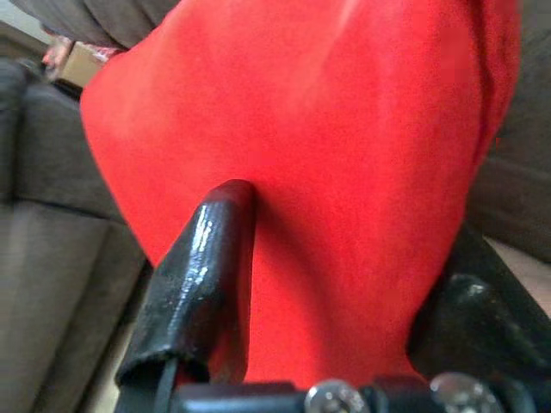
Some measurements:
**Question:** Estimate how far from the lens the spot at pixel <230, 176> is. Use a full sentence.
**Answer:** In this image, the depth of the spot at pixel <230, 176> is roughly 107 millimetres.

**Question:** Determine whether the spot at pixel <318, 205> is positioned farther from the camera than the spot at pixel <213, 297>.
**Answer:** yes

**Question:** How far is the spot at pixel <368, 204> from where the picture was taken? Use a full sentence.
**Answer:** Measured from the camera, the spot at pixel <368, 204> is 67 millimetres away.

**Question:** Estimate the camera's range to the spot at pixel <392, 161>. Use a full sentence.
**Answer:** Looking through the camera, the spot at pixel <392, 161> is about 62 millimetres away.

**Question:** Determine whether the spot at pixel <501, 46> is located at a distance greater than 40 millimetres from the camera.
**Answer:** yes

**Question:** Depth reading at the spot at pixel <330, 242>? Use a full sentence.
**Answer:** Relative to the camera, the spot at pixel <330, 242> sits at a depth of 80 millimetres.

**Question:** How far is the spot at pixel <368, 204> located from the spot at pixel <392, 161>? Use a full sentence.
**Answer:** Measured point to point, the spot at pixel <368, 204> and the spot at pixel <392, 161> are 10 millimetres apart.

